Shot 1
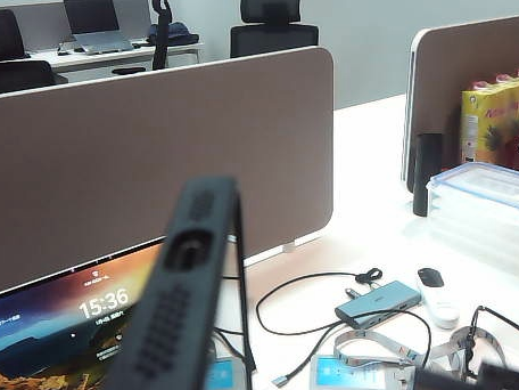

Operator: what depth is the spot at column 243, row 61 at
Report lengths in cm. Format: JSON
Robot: {"estimate_cm": 76.1}
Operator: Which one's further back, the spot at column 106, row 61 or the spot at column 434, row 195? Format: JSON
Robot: {"estimate": "spot at column 106, row 61"}
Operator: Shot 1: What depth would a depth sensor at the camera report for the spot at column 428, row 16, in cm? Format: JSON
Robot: {"estimate_cm": 258.6}
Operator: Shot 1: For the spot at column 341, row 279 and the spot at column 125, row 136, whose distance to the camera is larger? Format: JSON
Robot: {"estimate": "spot at column 341, row 279"}
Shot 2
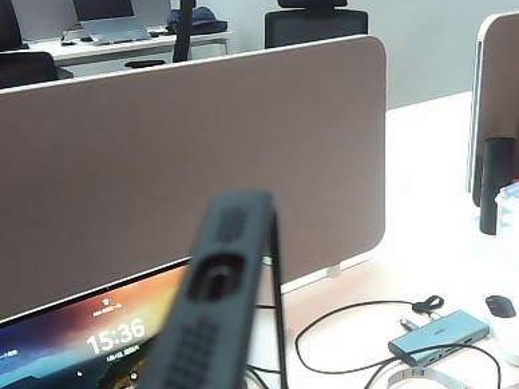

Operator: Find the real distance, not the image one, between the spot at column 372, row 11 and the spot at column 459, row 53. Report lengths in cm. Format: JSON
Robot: {"estimate_cm": 64.8}
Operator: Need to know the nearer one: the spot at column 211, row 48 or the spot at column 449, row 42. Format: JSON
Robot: {"estimate": "spot at column 449, row 42"}
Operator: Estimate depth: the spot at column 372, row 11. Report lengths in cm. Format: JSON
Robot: {"estimate_cm": 326.2}
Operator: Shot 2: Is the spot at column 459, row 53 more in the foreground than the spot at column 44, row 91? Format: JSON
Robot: {"estimate": false}
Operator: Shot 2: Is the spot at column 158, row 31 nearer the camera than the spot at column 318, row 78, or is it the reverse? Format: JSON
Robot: {"estimate": "spot at column 318, row 78"}
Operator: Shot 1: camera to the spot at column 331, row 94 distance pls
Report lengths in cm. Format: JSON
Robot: {"estimate_cm": 87.5}
